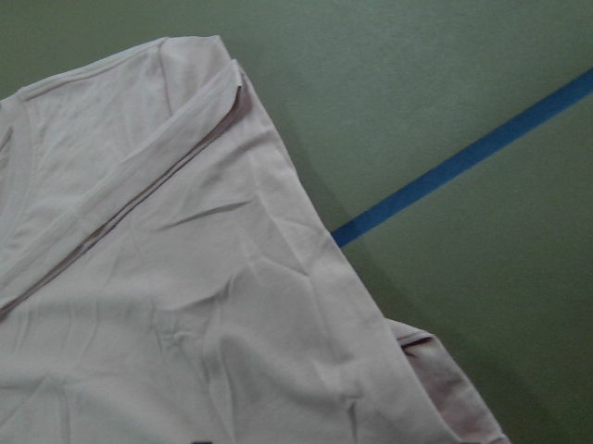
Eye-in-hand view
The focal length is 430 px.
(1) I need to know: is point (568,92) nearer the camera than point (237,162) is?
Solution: yep
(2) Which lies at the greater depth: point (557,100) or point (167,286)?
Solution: point (167,286)
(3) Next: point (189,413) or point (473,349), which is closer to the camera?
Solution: point (473,349)
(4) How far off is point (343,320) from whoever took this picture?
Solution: 21.8 centimeters
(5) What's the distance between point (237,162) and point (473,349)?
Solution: 16.0 centimeters
